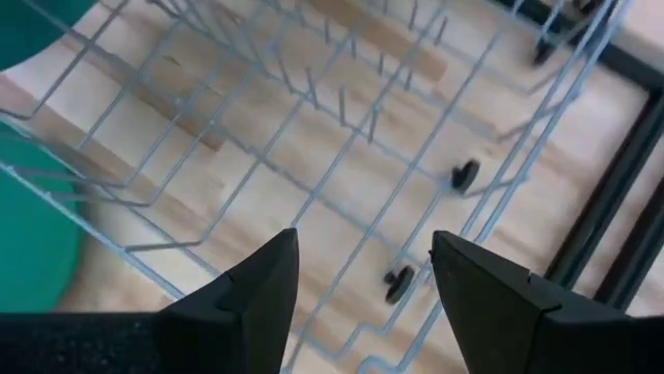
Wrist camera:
> Estimate how far the surface at <118, 352> lies from the surface at <167, 88> in the physical scene.
428 millimeters
> Tell me how far into the scene the surface at <133, 197> sits, measured from the camera.
384 millimeters
> The surface at <473, 225> is how far from the camera?
361 millimeters
> Measure how much further back the surface at <472, 281> is relative to the surface at <118, 352>.
44 millimeters
> Give me the depth of the surface at <167, 88>.
399 millimeters
> Could you work out the distance between the surface at <31, 257> and the surface at <245, 167>?
260 millimeters
> How far away from the viewer does the surface at <245, 167> sit?
385 millimeters
